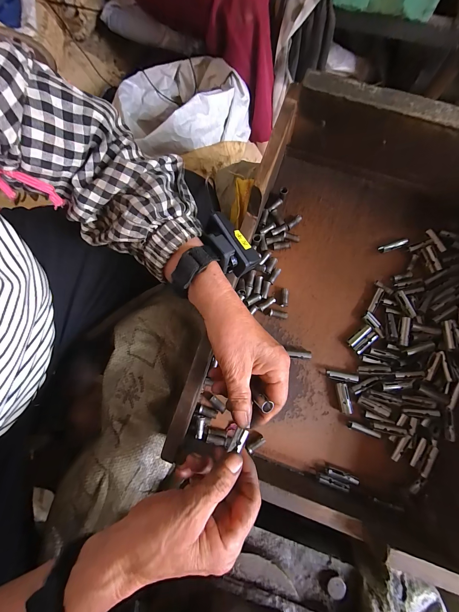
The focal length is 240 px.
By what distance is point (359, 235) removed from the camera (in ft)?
1.170

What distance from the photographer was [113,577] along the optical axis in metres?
0.175

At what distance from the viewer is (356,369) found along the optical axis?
319 mm

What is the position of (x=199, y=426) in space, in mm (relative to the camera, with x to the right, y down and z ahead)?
(-36, 149, 301)

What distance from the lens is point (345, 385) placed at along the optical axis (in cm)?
31.1

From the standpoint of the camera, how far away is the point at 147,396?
0.321 meters

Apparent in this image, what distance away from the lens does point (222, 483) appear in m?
0.201

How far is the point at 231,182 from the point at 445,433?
1.515 feet

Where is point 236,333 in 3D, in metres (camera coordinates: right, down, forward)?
(0.006, 0.025, 0.221)

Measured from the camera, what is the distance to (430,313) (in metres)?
0.315

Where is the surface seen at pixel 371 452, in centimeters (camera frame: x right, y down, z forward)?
(17.8, 18.3, 30.6)

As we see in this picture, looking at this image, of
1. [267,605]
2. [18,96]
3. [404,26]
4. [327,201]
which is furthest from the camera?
[404,26]

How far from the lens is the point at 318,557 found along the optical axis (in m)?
0.262

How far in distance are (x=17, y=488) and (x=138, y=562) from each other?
15.29 inches

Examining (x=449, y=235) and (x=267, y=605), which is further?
(x=449, y=235)

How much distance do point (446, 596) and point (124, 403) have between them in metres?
0.417

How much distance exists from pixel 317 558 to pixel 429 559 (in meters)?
0.105

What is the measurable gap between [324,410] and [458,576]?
0.165 metres

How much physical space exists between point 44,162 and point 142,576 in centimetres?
33.3

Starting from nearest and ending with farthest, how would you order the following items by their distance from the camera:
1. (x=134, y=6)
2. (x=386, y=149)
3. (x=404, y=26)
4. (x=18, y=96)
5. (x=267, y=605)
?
(x=18, y=96) → (x=267, y=605) → (x=386, y=149) → (x=404, y=26) → (x=134, y=6)

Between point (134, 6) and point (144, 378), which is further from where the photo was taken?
point (134, 6)

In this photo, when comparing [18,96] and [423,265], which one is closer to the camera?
[18,96]

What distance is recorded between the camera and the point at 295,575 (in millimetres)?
256
